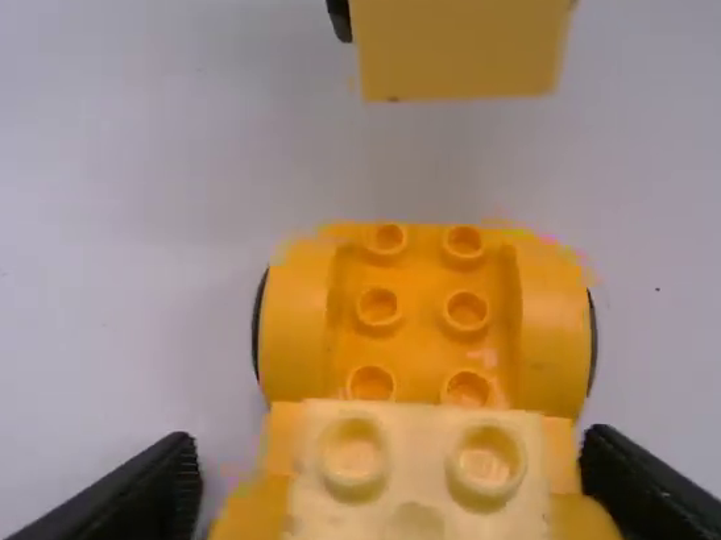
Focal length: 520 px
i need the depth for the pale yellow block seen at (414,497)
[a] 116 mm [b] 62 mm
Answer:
[b]
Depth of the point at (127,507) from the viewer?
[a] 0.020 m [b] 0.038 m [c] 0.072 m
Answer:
[c]
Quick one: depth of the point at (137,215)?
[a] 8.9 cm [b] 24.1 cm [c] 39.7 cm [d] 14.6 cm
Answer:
[d]
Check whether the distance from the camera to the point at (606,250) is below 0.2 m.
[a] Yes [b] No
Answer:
[a]
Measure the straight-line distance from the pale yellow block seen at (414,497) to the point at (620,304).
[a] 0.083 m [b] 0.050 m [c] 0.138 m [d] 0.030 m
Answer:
[a]
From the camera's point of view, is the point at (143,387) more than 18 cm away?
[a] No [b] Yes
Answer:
[a]
